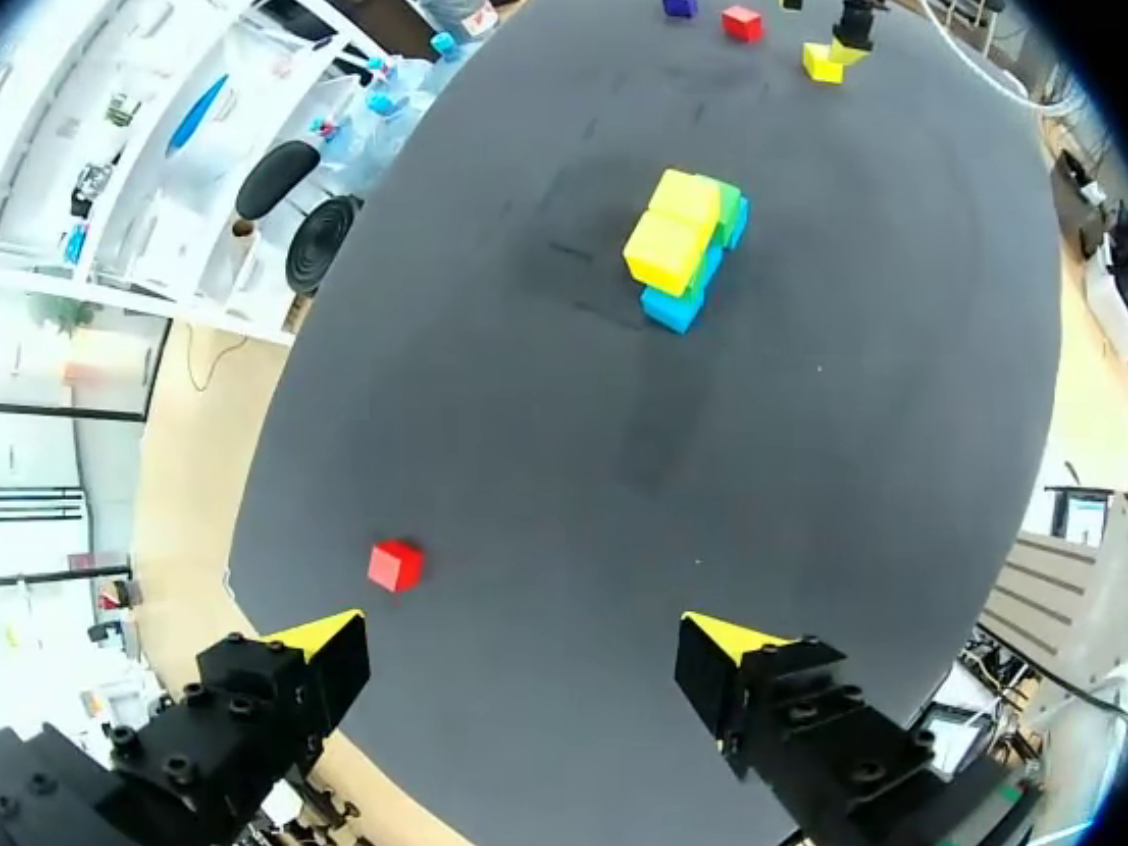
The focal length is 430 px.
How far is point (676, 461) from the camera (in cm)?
26.4
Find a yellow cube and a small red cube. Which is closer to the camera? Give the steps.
Yellow cube: pixel (665, 247), depth ≈ 18.3 cm
Small red cube: pixel (398, 563), depth ≈ 31.7 cm
Comparison: 18.3 < 31.7
Answer: yellow cube
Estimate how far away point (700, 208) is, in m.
0.18
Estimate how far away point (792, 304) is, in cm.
23.1
